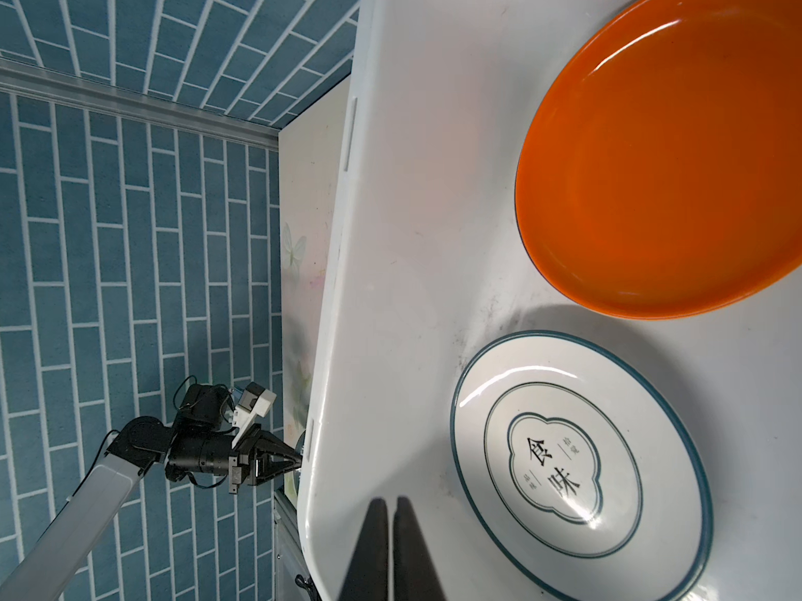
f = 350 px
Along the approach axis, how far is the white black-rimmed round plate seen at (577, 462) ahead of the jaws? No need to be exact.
About 12 cm.
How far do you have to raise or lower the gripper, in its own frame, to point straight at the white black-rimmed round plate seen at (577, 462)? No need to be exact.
Down: 11 cm.
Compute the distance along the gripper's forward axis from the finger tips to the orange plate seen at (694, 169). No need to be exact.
About 12 cm.
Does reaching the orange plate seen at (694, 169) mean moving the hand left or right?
Right.
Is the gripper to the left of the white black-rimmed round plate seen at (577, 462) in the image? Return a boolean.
True
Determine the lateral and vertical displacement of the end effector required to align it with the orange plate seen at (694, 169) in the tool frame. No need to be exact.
Right: 16 cm, up: 7 cm.
